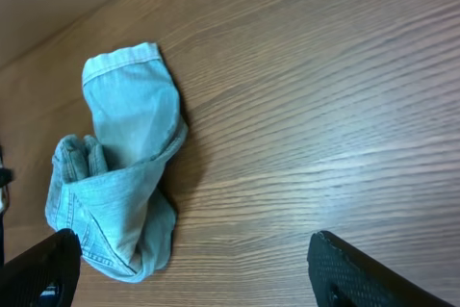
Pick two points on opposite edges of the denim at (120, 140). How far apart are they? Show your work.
Actual span ~ 32.4 cm
Edge pixels: (102, 272), (133, 47)
Span in pixels = sqrt((133 - 102)**2 + (272 - 47)**2) = 227 px
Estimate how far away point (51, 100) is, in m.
0.628
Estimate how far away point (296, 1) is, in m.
0.392
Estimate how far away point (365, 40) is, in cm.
34.5
